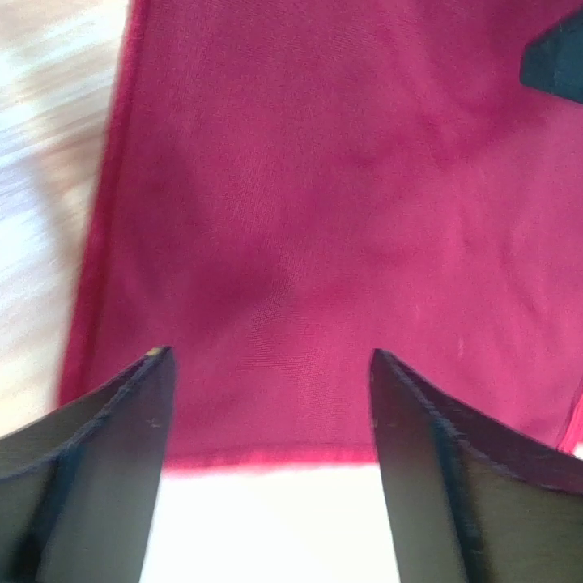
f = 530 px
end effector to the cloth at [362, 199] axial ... 2.4 inches.
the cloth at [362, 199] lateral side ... Right.
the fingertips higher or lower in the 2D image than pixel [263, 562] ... Higher.
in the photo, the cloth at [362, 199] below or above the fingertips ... Above.
